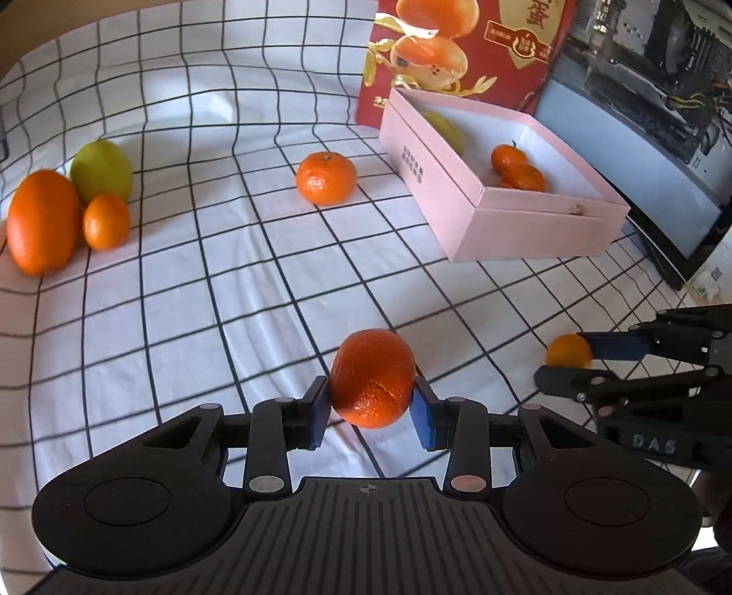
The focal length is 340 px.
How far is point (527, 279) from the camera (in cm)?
25.4
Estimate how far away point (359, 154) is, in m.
0.33
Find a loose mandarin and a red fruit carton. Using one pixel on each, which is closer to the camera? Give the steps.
Loose mandarin: pixel (326, 177), depth ≈ 23.9 cm
Red fruit carton: pixel (458, 51), depth ≈ 29.2 cm
Compare the depths: 23.9 < 29.2
Closer: loose mandarin
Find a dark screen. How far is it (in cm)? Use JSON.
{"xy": [641, 183], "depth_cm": 31.1}
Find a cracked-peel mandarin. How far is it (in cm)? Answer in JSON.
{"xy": [371, 378], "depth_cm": 12.7}
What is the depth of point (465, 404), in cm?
9.5
